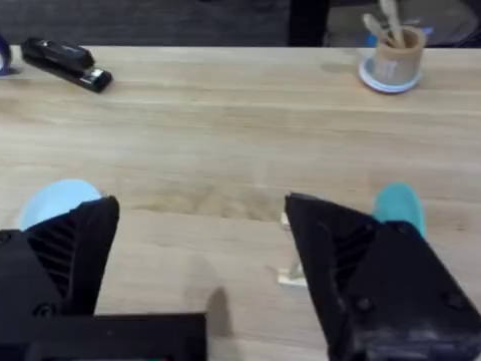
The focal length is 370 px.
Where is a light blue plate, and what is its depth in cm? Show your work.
Position in the image: (62, 195)
Endpoints: (21, 213), (90, 184)
Size in pixels = √((90 - 21)² + (213 - 184)²) = 75 px
Physical size ≈ 9.8 cm
Distance from the camera = focal length × physical size / size in pixels = 370 × 9.8 / 75 = 48.3 cm
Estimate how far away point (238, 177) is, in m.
0.485
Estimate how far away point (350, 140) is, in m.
0.497
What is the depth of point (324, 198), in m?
0.457
